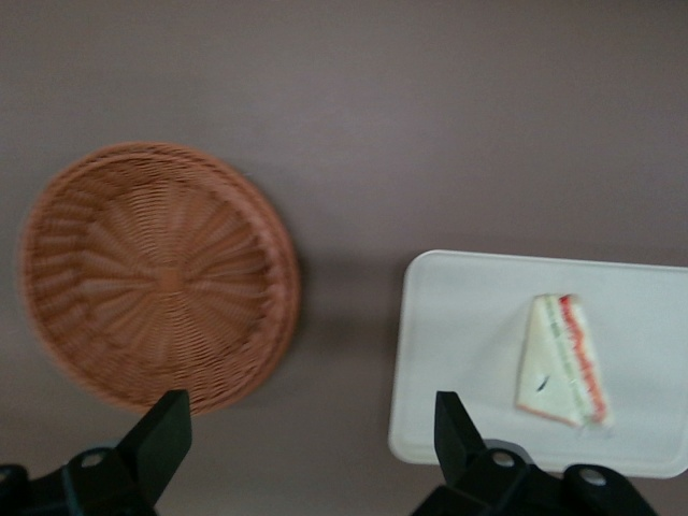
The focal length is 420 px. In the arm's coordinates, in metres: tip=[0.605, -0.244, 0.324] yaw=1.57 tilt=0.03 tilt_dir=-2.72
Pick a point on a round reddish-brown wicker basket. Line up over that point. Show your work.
Round reddish-brown wicker basket: at (161, 273)
Spot straight below the gripper: (337, 270)
Gap right in the picture ~ -0.199 m
Gap up in the picture ~ 0.000 m
Picture right, in the arm's axes = (cos(yaw), sin(yaw)) = (cos(1.57), sin(1.57)) = (0.001, 1.000)
Picture up, in the arm's axes = (-sin(yaw), cos(yaw)) = (-1.000, 0.001)
Move = gap right * picture right + gap up * picture up = -0.199 * (0.001, 1.000) + 0.000 * (-1.000, 0.001) = (0.000, -0.199) m
Goal = tip + move = (0.605, -0.244) + (0.000, -0.199) = (0.605, -0.443) m
Distance to move = sqrt(0.000**2 + (-0.199)**2) = 0.199 m
Lined up to begin with (within 0.02 m)? 0.199 >= 0.02, so no
